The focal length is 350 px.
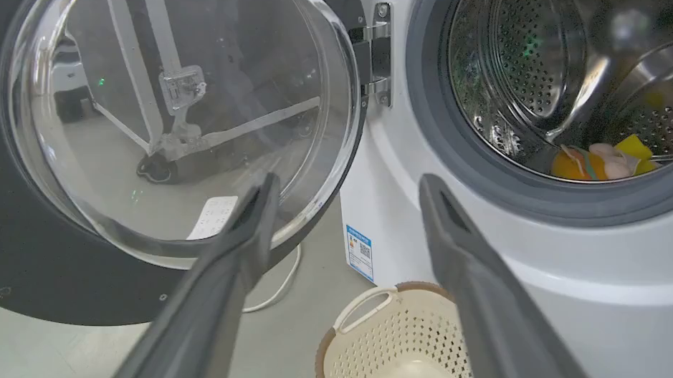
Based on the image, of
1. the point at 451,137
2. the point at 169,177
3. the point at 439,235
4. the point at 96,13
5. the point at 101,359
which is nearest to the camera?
the point at 439,235

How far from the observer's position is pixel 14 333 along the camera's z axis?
73.3 cm

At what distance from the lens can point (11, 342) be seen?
71.4 centimetres

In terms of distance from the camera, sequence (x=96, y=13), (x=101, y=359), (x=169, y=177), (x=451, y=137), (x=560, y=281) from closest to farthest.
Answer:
(x=96, y=13) → (x=169, y=177) → (x=560, y=281) → (x=451, y=137) → (x=101, y=359)

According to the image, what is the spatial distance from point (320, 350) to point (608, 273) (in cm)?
35.3

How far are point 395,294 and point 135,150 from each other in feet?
1.355

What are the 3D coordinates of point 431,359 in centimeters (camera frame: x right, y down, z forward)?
(15.9, 28.4, 60.0)

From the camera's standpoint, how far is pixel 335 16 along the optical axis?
40.2 centimetres

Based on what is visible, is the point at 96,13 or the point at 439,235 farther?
the point at 96,13

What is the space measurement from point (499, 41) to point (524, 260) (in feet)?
1.540

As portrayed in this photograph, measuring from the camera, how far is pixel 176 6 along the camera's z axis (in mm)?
321

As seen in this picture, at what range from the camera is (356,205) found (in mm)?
658

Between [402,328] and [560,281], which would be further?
[402,328]

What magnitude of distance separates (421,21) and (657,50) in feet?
1.431

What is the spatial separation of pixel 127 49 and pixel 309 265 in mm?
616

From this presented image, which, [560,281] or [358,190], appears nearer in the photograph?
[560,281]

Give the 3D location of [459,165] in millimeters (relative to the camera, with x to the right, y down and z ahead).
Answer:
(164, -32, 465)

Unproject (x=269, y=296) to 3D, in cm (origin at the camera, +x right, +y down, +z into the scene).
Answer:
(-14.1, 22.9, 76.3)

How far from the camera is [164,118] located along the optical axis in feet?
1.150

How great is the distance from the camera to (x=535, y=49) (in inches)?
26.04

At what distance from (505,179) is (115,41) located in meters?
0.457

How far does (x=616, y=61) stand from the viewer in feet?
1.913

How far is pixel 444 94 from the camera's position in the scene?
0.476 m
